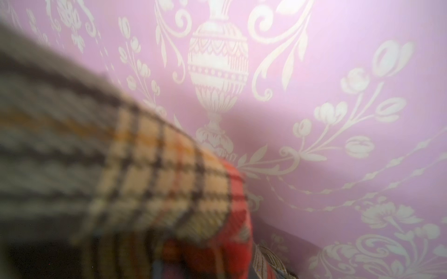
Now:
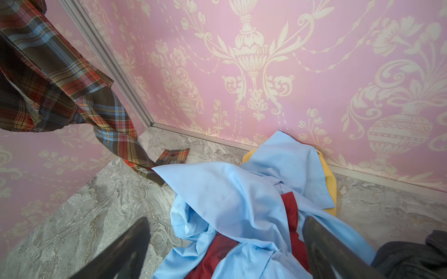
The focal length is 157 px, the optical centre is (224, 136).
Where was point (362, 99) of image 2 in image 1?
[337, 252]
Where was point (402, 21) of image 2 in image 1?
[400, 207]
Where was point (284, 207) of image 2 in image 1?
out of view
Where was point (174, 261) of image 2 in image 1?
out of view
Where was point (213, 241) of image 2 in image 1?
out of view
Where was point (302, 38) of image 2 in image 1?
[281, 168]
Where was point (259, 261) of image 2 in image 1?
out of view
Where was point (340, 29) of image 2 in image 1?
[328, 181]
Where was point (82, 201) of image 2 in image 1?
out of view
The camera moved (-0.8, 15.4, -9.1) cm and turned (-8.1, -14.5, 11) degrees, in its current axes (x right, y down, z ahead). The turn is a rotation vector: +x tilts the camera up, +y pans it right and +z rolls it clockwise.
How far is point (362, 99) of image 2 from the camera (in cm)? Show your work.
Same point in image 1: (337, 252)
Lens distortion: small, but non-square pixels can throw off triangulation
Depth by eye ≈ 28.9 cm
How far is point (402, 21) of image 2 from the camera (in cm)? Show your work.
Same point in image 1: (400, 207)
Lens distortion: small, but non-square pixels can throw off triangulation
Depth by eye ≈ 21.0 cm
